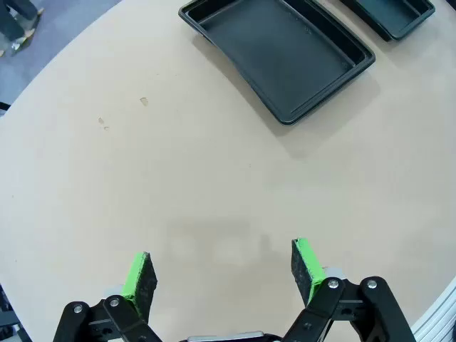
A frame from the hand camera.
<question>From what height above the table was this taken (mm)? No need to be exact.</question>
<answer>It's 251 mm up.</answer>
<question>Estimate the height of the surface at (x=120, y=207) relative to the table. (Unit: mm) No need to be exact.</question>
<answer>It's 0 mm up.</answer>
